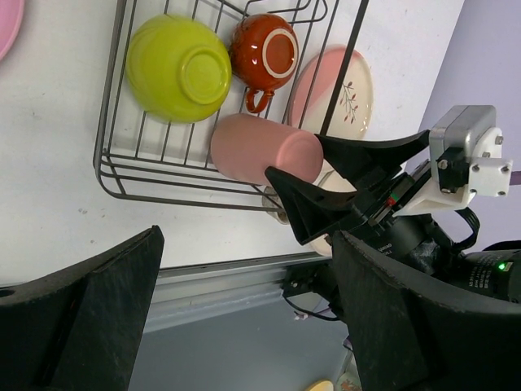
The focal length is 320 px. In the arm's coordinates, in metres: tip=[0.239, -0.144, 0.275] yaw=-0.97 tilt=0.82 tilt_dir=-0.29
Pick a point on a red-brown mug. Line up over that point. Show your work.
Red-brown mug: at (264, 45)
Spot straight below the gripper: (98, 138)
Gap right in the image ≈ 0.160 m
Gap up in the image ≈ 0.093 m
Image right, in the arm's axes = (cos(yaw), sin(yaw)) = (cos(-0.97), sin(-0.97)) = (0.565, -0.825)
Image up, in the arm's axes = (-sin(yaw), cos(yaw)) = (0.825, 0.565)
Move = gap right * image right + gap up * image up = 0.160 * (0.565, -0.825) + 0.093 * (0.825, 0.565) = (0.167, -0.079) m
Target = tip + move = (0.239, -0.144) + (0.167, -0.079) = (0.406, -0.223) m
Distance to move = sqrt(0.167^2 + (-0.079)^2) = 0.185 m
Already lined up (within 0.02 m)? 0.185 >= 0.02, so no
